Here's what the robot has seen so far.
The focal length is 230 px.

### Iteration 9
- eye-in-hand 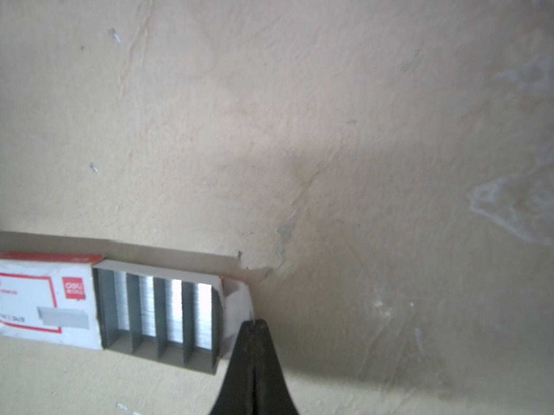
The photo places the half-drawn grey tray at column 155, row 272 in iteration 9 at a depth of 0.097 meters.
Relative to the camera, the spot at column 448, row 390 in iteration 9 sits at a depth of 0.100 meters.

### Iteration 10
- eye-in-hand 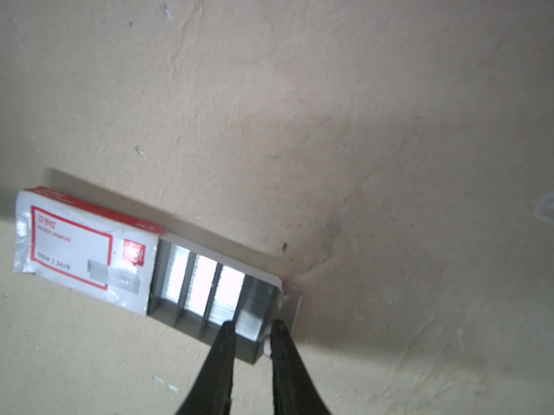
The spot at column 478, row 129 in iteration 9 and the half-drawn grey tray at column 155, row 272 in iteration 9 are 0.132 meters apart.
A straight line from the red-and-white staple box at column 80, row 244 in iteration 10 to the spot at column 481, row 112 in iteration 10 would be 0.164 meters long.

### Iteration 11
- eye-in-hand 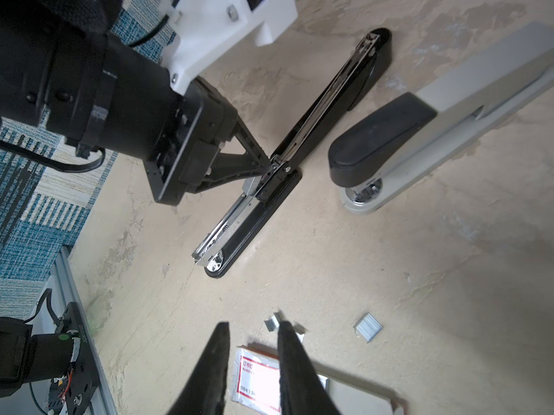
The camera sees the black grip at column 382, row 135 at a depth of 0.150 meters.
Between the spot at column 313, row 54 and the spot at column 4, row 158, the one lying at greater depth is the spot at column 4, row 158.
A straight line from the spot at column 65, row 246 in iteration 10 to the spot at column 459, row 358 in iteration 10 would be 0.175 meters long.
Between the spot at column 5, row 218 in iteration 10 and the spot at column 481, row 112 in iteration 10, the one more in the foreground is the spot at column 481, row 112 in iteration 10.
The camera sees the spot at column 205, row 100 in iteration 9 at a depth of 0.091 meters.
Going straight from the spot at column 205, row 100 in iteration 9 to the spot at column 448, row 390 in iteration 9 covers 0.144 meters.
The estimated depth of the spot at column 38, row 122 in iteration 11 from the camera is 0.099 meters.
